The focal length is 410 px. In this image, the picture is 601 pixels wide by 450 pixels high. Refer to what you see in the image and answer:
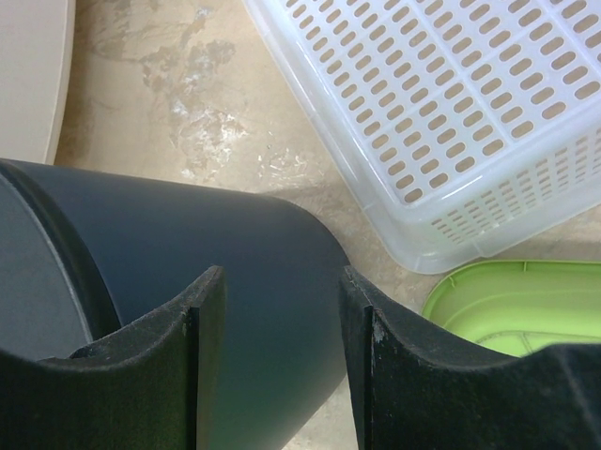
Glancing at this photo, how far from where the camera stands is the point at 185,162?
0.43 meters

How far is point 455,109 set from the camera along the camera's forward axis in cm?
22.3

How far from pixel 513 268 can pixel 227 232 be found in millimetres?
208

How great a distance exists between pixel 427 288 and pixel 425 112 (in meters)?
0.15

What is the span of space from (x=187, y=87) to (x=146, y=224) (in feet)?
1.01

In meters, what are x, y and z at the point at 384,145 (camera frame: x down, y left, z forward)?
(-0.046, -0.048, 0.237)

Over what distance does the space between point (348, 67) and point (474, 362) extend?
0.704 ft

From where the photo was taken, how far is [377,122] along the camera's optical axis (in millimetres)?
242

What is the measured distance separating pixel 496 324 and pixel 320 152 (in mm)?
202

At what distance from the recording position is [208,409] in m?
0.11

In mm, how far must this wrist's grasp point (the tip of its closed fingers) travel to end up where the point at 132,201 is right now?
77

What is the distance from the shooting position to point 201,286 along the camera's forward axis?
4.65 inches

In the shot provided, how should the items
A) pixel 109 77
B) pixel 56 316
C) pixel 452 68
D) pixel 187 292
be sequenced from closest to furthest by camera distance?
pixel 187 292 < pixel 56 316 < pixel 452 68 < pixel 109 77

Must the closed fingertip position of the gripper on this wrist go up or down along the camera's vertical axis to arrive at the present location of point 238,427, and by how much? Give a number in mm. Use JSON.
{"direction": "down", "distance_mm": 72}

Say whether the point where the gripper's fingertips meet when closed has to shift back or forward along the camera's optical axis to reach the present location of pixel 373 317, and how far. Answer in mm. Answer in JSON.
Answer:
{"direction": "back", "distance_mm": 53}

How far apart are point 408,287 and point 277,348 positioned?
0.530ft

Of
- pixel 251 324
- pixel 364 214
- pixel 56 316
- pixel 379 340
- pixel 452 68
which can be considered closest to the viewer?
pixel 379 340

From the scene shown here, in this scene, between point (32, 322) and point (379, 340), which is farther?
point (32, 322)

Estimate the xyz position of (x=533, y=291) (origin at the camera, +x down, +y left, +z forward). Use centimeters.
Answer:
(4.0, -14.0, 24.7)

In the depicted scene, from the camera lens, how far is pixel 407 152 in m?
0.23

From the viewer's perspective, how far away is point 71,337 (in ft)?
0.46

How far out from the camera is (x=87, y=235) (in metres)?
0.14

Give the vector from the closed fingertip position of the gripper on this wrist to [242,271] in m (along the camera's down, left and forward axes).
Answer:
(0.005, 0.022, 0.050)

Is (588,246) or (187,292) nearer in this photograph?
(187,292)

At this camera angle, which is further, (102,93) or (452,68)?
(102,93)

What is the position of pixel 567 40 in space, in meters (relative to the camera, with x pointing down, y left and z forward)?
(-0.089, -0.129, 0.199)

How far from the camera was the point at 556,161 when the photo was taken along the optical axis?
223 mm
